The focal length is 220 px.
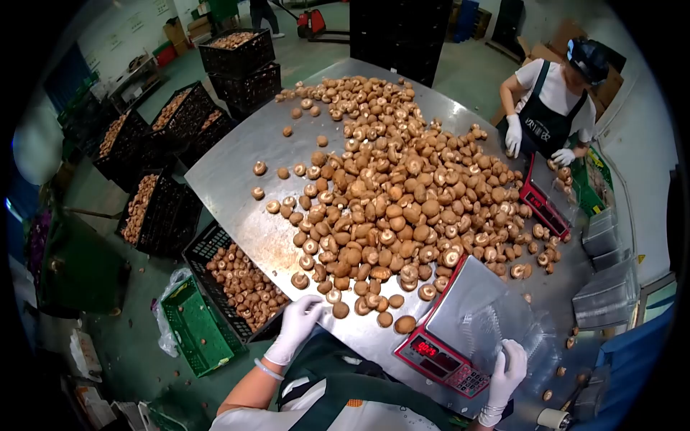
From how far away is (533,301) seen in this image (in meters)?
0.54

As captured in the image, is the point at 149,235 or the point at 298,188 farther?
the point at 149,235

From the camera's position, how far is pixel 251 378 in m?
0.32

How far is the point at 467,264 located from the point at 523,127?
2.651 feet

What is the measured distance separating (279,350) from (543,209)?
100.7 cm

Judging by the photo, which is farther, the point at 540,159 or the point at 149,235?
the point at 149,235

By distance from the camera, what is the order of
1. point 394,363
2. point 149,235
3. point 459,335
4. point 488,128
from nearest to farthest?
1. point 459,335
2. point 394,363
3. point 488,128
4. point 149,235

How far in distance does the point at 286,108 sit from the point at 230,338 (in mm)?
1327

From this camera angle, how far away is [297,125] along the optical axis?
0.82m

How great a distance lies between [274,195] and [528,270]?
89.1 centimetres

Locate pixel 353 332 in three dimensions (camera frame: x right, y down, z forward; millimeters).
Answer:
(21, 291, 528)

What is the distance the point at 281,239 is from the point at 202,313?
4.167 feet

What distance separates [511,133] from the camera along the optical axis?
0.72 metres

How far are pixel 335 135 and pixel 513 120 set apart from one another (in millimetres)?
821

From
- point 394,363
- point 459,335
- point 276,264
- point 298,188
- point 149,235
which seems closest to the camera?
point 459,335

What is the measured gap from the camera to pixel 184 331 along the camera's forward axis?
45.10 inches

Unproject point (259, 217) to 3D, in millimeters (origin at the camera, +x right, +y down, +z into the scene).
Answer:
(-272, -10, 661)

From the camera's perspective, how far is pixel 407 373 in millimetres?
471

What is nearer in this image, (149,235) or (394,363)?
(394,363)

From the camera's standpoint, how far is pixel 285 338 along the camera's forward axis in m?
0.39

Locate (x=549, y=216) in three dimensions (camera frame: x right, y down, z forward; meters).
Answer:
(0.851, -0.017, 0.632)

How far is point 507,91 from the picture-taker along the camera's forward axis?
730 mm

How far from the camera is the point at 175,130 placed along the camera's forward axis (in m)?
1.18
